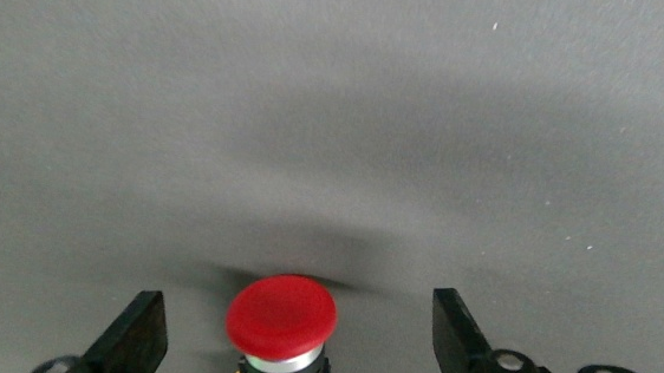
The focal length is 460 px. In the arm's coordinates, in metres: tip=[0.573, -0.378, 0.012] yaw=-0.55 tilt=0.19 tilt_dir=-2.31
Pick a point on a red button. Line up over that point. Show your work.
Red button: pixel (282, 315)
Spot straight below the gripper: (301, 319)
Offset right in the image ≈ -0.006 m
Offset up in the image ≈ 0.004 m
Image right, in the arm's axes = (cos(yaw), sin(yaw)) = (cos(-0.55), sin(-0.55)) = (0.853, -0.523)
Image up, in the arm's axes = (-sin(yaw), cos(yaw)) = (0.523, 0.853)
Move = offset right × image right + offset up × image up = -0.006 × (0.853, -0.523) + 0.004 × (0.523, 0.853) = (-0.003, 0.007) m
New position = tip + move = (0.573, -0.378) + (-0.003, 0.007) = (0.570, -0.371) m
Distance to move = √((-0.003)² + 0.007²) = 0.008 m
Lined up before the move (within 0.02 m)? 0.008 < 0.02, so yes
